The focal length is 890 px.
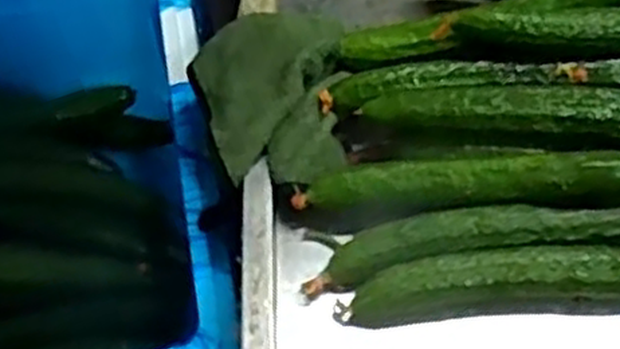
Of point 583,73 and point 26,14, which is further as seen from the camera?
point 26,14

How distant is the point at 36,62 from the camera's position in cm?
92.7

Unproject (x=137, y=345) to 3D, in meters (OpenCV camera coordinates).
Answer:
(-0.143, 0.142, 0.761)

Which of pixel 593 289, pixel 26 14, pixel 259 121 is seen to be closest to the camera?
pixel 593 289

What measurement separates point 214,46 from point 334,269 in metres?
0.201

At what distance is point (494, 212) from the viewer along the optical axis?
577 millimetres

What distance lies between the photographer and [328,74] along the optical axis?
0.651 meters

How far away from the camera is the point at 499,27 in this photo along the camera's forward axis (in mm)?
596

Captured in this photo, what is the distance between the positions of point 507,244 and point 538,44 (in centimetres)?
14.2

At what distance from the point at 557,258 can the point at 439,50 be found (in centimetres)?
17.6

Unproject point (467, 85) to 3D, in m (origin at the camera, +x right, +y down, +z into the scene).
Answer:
(0.109, -0.062, 0.608)

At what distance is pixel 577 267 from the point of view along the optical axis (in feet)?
1.826

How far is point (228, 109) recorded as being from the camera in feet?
2.081

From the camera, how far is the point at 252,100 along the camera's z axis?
62.9 centimetres

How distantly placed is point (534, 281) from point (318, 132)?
0.576ft

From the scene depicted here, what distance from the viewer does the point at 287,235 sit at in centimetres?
60.2

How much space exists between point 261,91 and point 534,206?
205 millimetres

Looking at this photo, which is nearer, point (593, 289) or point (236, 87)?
point (593, 289)

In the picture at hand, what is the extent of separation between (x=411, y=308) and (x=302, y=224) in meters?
0.097

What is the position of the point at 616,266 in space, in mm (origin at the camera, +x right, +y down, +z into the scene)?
(196, 59, 560)

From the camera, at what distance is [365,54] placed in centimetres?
64.4

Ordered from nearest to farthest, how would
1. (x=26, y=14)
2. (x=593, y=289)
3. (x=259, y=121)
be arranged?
1. (x=593, y=289)
2. (x=259, y=121)
3. (x=26, y=14)

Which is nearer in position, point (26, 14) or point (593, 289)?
point (593, 289)
